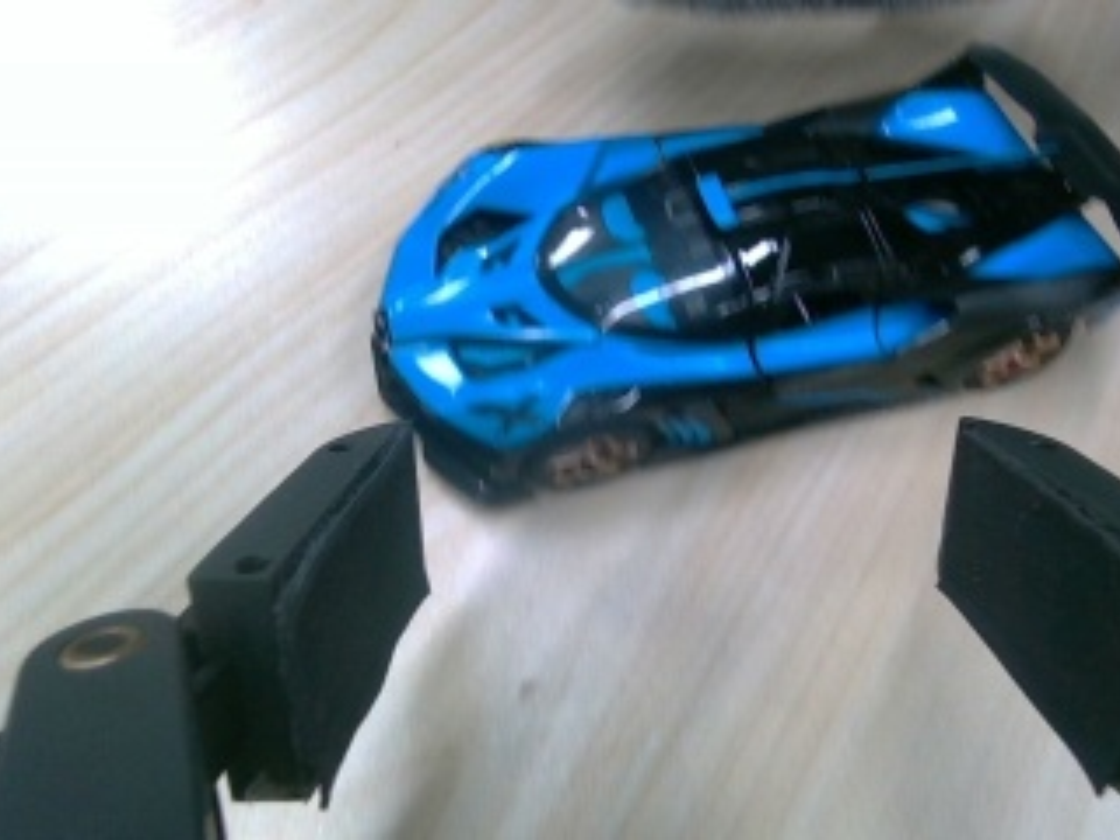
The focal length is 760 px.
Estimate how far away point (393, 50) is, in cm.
19.9
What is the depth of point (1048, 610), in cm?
7.2
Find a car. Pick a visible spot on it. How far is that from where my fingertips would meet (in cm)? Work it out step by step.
Where the fingertips would meet: at (674, 470), depth ≈ 11.4 cm
Car: at (673, 292), depth ≈ 13.3 cm
Forward = object depth − fingertip depth = 13.3 − 11.4 = 1.9 cm
Right of the fingertips ≈ 0.2 cm
Down from the fingertips ≈ -3.0 cm
Total distance = √(forward² + right² + down²) = √(1.9² + 0.2² + (-3.0)²) = 3.6 cm
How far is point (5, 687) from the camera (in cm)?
11.7
